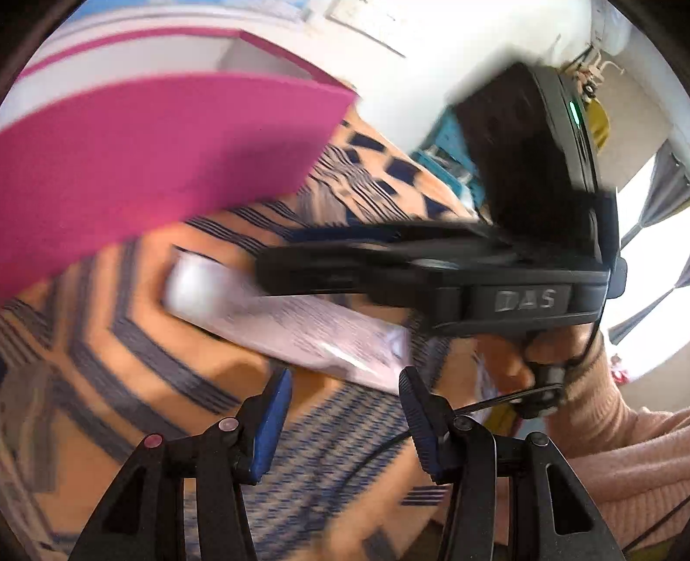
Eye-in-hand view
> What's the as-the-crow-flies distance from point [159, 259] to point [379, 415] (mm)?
~162 mm
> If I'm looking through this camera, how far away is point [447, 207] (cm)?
~37.7 cm
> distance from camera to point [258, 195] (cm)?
~19.4 cm
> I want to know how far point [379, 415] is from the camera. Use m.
~0.142 m
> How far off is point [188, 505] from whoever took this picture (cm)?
~6.9 cm
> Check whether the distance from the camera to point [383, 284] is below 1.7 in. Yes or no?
no
